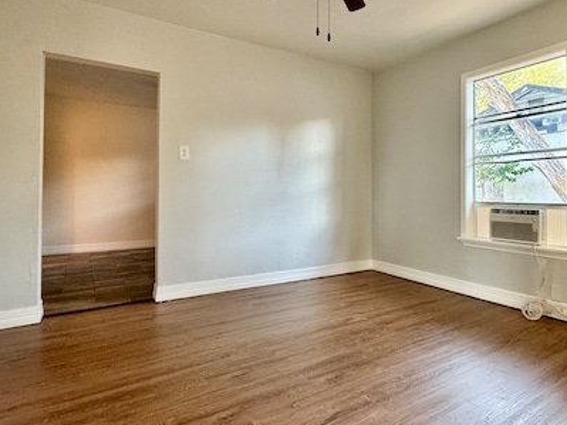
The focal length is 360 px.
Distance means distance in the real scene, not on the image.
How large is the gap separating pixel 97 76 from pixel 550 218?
17.8 ft

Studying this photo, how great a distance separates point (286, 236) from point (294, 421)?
8.22 feet

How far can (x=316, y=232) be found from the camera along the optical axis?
166 inches

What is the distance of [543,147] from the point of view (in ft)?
8.45

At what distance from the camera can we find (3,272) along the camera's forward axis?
3.08 meters

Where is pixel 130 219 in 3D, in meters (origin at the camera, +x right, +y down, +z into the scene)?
(-2.58, 0.08, 6.93)

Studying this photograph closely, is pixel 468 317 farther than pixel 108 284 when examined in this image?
No

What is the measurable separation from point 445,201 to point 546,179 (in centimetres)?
103

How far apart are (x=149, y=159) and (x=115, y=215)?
3.63 feet

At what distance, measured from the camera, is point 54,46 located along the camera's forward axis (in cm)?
308

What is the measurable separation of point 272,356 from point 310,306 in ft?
3.11

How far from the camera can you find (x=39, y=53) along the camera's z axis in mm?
3050

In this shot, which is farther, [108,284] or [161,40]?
[108,284]

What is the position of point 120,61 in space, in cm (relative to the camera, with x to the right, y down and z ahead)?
(-135, -131, 328)

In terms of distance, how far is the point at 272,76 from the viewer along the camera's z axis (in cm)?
387

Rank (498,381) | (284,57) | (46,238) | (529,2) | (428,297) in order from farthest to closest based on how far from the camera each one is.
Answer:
(46,238)
(284,57)
(428,297)
(529,2)
(498,381)

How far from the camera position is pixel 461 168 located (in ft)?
10.7

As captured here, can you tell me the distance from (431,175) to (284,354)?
2437mm

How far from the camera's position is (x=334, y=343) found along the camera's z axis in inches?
94.3

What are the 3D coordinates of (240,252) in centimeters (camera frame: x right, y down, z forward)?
(-38, 39, 385)

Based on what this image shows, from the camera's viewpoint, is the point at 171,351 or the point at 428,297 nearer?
the point at 171,351

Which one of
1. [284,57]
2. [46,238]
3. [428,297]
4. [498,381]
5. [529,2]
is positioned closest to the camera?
[498,381]

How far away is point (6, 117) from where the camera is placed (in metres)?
3.01
